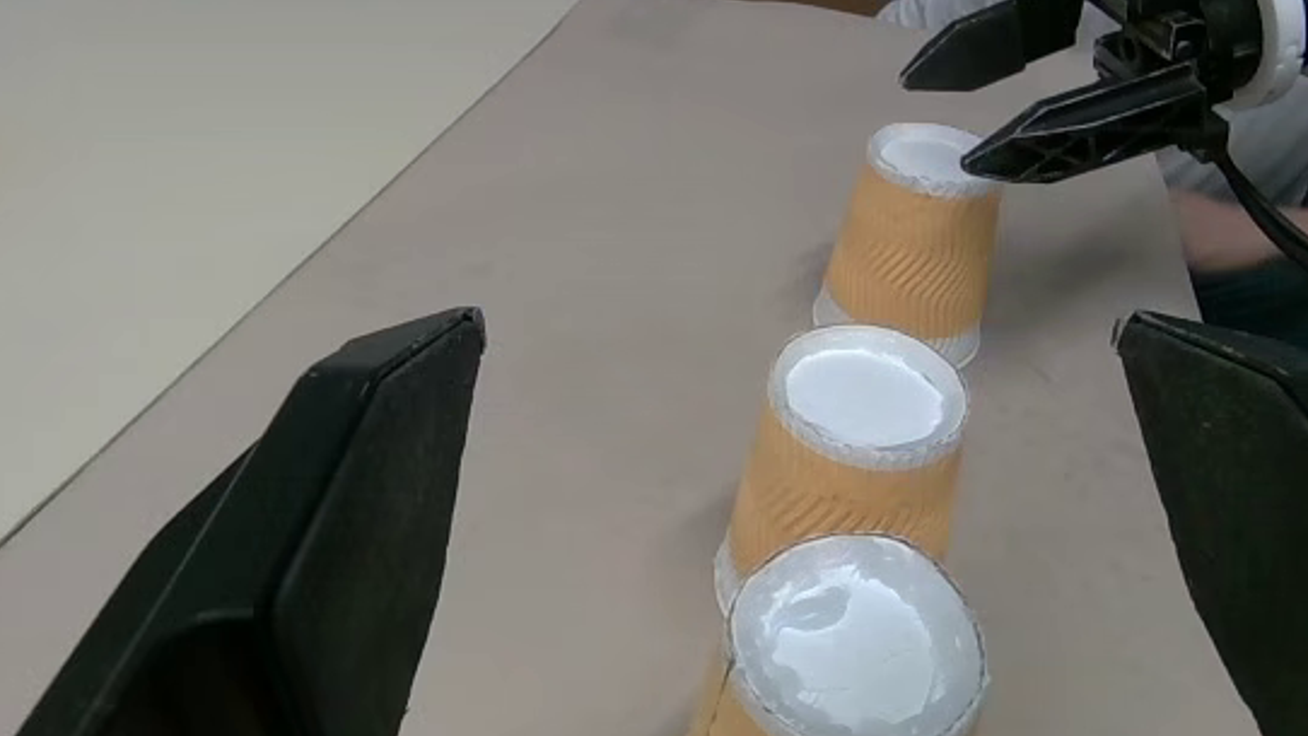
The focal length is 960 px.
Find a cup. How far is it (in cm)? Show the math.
Pixel: (918, 237)
Edge pixels: (848, 215), (990, 257)
Apparent size = sqrt((990 - 848)**2 + (257 - 215)**2) = 148 px
Actual size ~ 5.7 cm
Distance = focal length * actual size / apparent size = 960 * 5.7 / 148 = 37.0 cm
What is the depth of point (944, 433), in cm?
23.4
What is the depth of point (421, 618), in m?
0.08
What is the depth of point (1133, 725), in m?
0.26
